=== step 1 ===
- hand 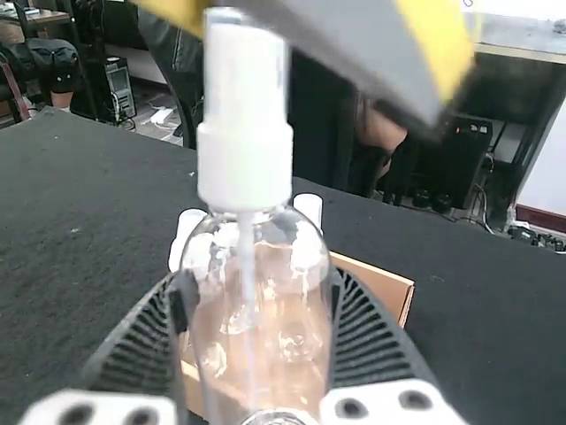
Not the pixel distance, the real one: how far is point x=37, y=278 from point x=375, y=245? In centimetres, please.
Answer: 32.7 centimetres
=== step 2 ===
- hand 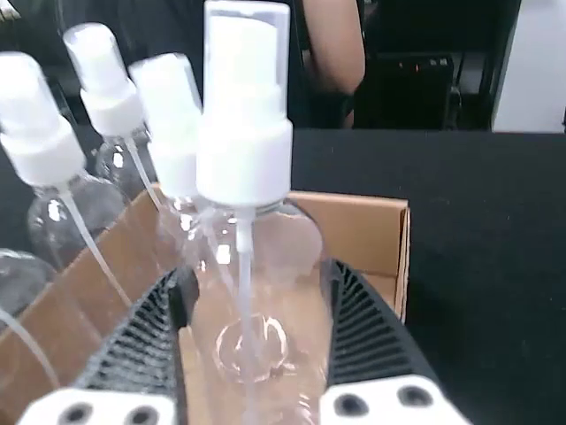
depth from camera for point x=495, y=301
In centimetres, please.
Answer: 20.7 centimetres
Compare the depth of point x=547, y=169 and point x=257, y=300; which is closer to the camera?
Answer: Point x=257, y=300
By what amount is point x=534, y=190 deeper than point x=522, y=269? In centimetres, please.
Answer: 4.5 centimetres
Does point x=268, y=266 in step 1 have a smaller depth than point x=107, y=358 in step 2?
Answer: Nope
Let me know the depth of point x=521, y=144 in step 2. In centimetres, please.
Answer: 30.6 centimetres
